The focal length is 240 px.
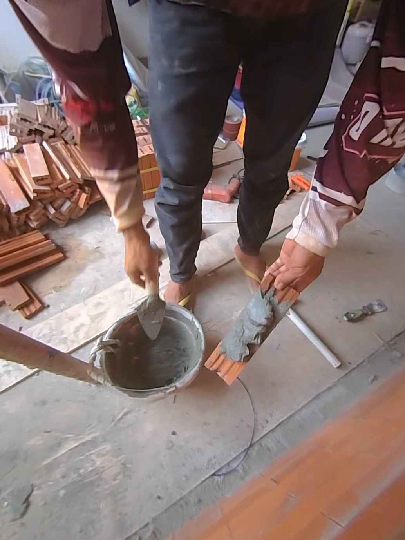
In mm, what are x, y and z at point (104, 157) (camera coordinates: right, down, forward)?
(-160, -184, 391)

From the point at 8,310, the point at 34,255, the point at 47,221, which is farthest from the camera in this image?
the point at 47,221

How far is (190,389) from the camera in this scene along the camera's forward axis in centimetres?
70.3

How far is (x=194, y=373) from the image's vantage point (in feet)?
1.877

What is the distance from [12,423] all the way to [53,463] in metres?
0.159

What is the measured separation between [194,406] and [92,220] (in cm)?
83.9

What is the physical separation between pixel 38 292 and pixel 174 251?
1.715 ft

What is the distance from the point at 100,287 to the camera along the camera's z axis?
88.2 centimetres

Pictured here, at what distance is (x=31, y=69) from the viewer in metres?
1.315

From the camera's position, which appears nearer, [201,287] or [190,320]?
[190,320]

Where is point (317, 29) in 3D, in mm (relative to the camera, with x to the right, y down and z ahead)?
(203, -426, 422)

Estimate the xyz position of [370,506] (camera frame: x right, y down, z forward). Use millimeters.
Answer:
(177, 249, 250)

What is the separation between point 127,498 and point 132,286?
57.2cm

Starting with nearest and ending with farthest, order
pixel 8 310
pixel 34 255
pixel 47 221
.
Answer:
pixel 8 310
pixel 34 255
pixel 47 221

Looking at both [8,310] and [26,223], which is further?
[26,223]

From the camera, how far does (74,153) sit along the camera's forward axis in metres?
1.003

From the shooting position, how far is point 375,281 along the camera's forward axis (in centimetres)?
95.3

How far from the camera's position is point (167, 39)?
0.405 m

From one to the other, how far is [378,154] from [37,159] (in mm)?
1125

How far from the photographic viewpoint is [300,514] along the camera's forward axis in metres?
0.319

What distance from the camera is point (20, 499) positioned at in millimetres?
561

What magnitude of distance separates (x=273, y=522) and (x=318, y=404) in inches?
16.99

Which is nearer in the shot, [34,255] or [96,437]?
[96,437]
